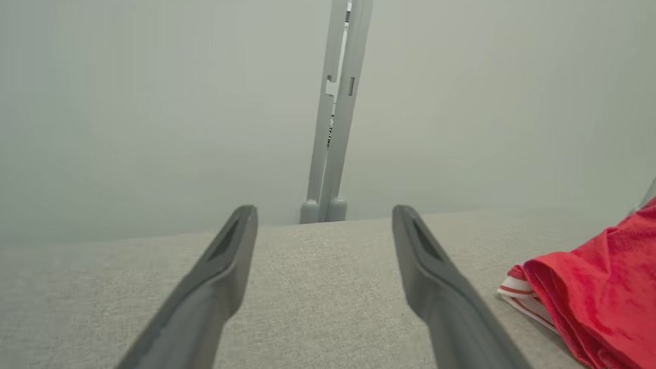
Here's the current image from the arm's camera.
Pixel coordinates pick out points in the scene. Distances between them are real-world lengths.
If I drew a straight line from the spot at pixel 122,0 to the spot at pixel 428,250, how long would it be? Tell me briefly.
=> Around 0.569 m.
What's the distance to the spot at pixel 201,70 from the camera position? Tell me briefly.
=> 0.549 m or so.
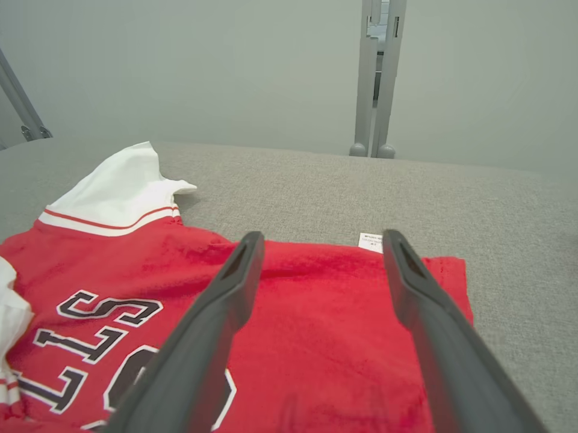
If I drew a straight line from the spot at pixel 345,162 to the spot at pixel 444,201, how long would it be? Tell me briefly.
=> Around 0.145 m.
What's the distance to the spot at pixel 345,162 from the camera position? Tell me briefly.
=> 0.411 m or so.
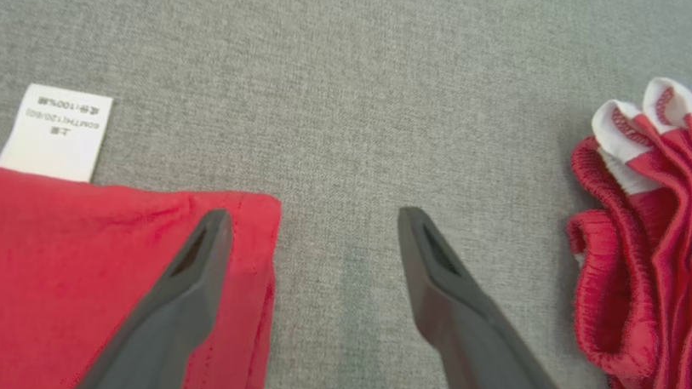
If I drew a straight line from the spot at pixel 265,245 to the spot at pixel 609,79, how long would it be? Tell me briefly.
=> Around 0.202 m.
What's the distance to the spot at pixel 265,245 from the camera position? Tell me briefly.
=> 0.132 m or so.
